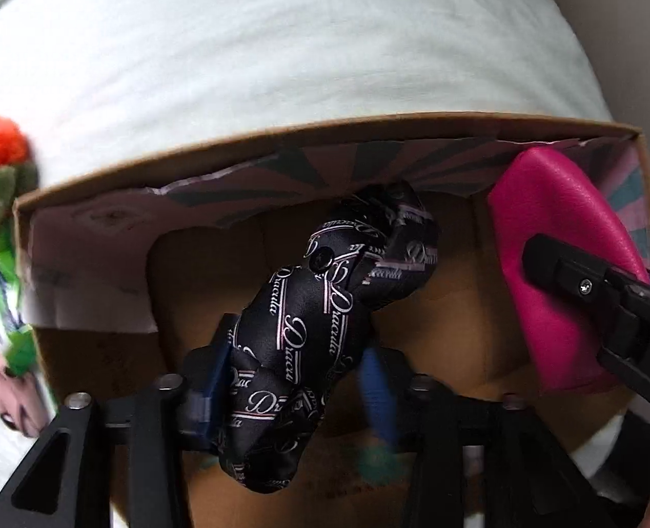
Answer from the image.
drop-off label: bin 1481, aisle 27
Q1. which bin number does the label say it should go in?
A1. it should go in bin 1481.

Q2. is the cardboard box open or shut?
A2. open

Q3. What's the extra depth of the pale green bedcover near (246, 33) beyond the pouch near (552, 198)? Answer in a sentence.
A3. My estimate is 72 millimetres.

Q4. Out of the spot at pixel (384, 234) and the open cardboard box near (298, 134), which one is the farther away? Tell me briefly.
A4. The spot at pixel (384, 234), I'd say.

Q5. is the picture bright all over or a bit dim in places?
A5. a bit dim inside the box

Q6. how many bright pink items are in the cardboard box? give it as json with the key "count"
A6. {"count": 1}

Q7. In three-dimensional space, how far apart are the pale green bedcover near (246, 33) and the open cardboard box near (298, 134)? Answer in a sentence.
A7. That's roughly 156 millimetres.

